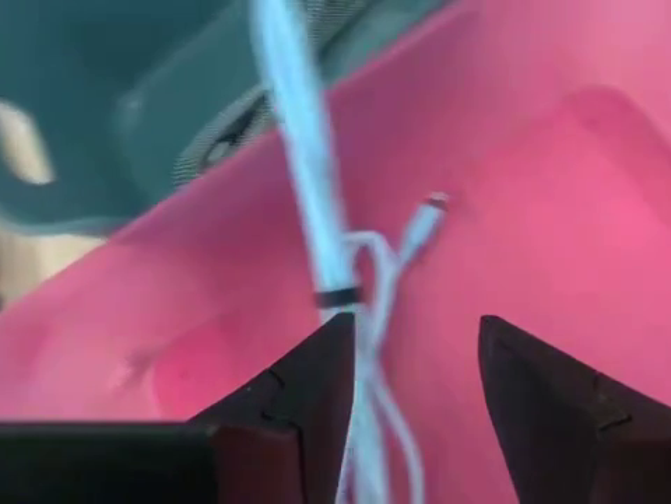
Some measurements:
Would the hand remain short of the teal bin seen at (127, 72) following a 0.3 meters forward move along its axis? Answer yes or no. no
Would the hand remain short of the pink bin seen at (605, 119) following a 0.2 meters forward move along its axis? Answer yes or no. no
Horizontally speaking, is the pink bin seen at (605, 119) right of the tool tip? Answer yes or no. yes
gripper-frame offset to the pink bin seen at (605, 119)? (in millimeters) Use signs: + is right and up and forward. (75, 43, 80)
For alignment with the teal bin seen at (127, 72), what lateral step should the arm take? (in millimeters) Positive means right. -143
